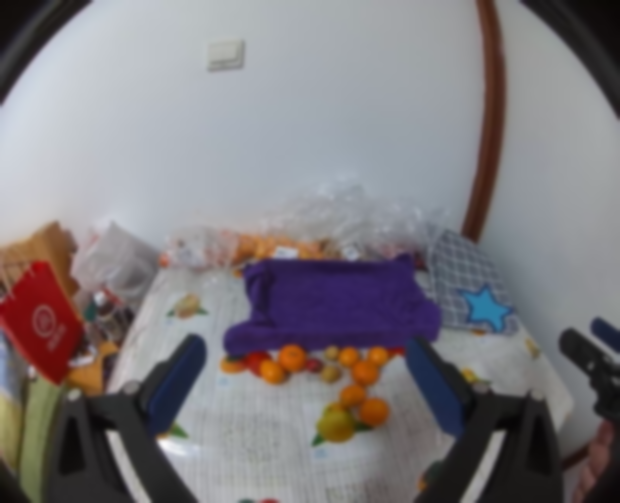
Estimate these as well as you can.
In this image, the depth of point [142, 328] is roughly 37 centimeters.
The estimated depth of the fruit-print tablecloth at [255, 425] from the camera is 26 centimeters.
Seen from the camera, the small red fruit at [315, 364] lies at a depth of 33 centimeters.
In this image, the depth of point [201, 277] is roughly 48 centimeters.
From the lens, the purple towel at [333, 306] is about 46 centimeters away.
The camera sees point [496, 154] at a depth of 53 centimeters.
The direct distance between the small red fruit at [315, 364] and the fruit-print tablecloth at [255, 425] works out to 13 centimeters.
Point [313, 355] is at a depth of 37 centimeters.
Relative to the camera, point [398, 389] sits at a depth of 31 centimeters.
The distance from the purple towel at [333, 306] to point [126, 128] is 70 centimeters.
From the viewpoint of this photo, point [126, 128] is 42 centimeters away.
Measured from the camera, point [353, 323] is 43 centimeters away.
